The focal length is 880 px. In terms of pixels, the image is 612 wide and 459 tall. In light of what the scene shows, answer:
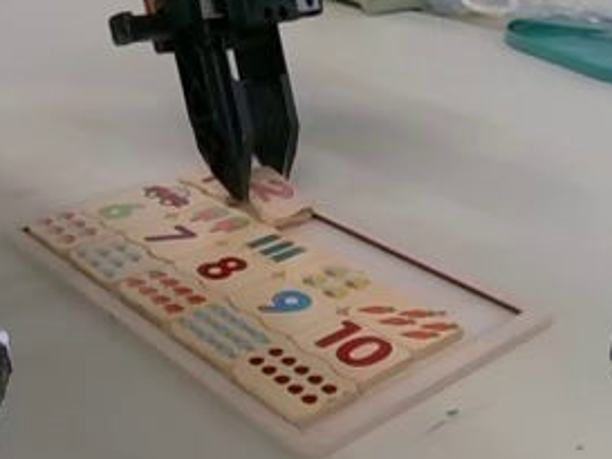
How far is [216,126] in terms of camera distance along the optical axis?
39.1 centimetres

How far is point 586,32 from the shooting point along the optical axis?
27.79 inches

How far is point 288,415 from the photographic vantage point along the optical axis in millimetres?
271

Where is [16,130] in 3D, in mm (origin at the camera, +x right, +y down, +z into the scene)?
(-167, -56, 499)

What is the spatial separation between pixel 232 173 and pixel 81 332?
11.5 centimetres

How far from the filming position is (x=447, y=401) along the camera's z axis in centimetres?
28.7

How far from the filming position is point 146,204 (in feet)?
1.327

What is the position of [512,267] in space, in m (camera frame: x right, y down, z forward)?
(0.085, 0.017, 0.374)

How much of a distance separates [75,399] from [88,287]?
0.071m

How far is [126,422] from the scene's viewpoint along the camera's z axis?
0.269 meters

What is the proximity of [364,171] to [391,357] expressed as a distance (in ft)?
0.580

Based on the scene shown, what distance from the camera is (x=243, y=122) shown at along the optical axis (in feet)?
1.291

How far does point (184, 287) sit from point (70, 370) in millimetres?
62

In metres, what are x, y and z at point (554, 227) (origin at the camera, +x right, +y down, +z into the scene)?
(0.112, 0.000, 0.409)

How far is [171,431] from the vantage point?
267mm

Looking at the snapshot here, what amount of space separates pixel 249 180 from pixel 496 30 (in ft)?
1.338

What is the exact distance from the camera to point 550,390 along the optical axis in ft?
0.971
